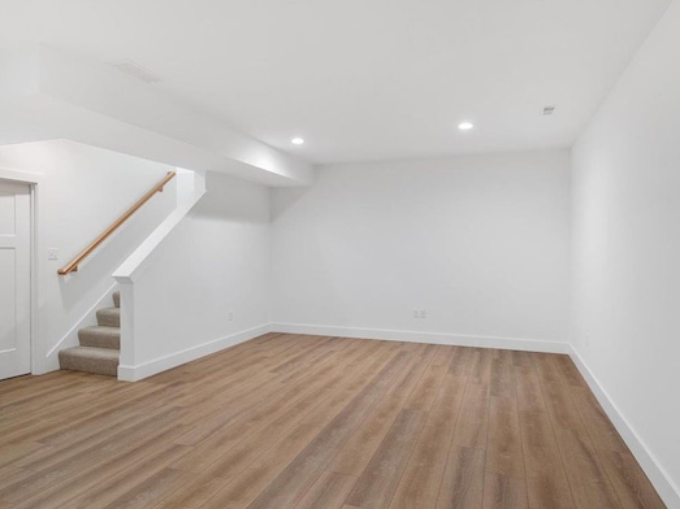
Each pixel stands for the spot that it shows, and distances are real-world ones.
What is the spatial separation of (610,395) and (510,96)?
244 centimetres

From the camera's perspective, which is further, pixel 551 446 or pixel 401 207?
pixel 401 207

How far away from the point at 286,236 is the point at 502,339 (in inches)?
133

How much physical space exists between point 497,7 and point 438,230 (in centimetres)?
383

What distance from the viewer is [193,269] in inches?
198

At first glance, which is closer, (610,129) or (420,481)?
(420,481)

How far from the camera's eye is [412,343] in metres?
6.02

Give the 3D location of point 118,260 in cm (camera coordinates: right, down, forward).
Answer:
(-277, 7, 542)

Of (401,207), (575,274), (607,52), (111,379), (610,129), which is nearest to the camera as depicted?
(607,52)

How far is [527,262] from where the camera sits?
5.60 metres

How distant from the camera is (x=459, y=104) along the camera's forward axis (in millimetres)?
3790

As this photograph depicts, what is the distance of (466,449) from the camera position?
2794mm

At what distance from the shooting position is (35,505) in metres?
2.12

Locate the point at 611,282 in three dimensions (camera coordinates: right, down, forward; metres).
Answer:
(2.00, 0.21, 3.29)

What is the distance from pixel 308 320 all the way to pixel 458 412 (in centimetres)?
346

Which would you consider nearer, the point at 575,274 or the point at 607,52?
the point at 607,52

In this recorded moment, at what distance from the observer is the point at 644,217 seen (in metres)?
2.56

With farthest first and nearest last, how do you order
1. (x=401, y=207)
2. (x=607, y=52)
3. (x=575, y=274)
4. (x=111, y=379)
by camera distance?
1. (x=401, y=207)
2. (x=575, y=274)
3. (x=111, y=379)
4. (x=607, y=52)

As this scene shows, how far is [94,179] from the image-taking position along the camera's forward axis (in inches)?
202

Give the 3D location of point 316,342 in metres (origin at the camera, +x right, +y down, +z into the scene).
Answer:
(-0.33, 1.22, 6.07)

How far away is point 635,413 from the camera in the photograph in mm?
2717

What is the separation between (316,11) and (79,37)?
143 cm

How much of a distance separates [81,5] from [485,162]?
479cm
